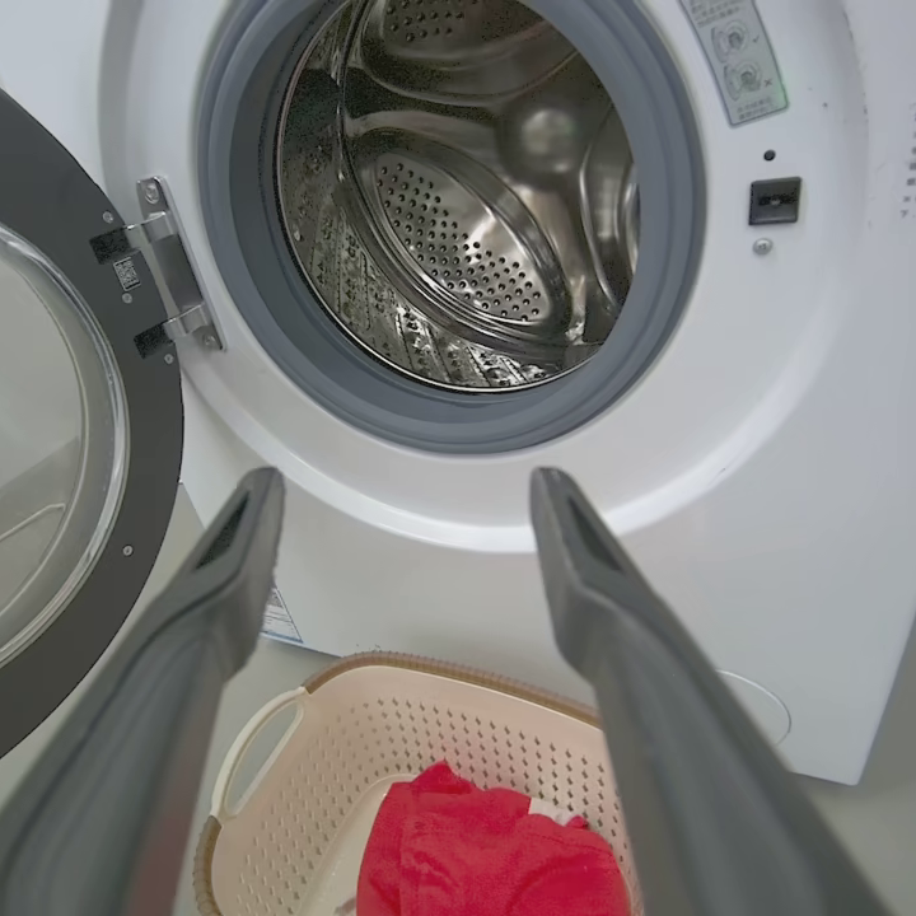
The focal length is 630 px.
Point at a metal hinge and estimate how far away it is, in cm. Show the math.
Pixel: (153, 237)
Edge pixels: (137, 188), (193, 338)
Size in pixels = √((193 - 137)² + (338 - 188)²) = 160 px
Physical size ≈ 12.0 cm
Depth = focal length × physical size / size in pixels = 630 × 12.0 / 160 = 47.2 cm
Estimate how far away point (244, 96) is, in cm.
41.1
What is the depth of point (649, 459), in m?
0.422
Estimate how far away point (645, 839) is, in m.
0.066
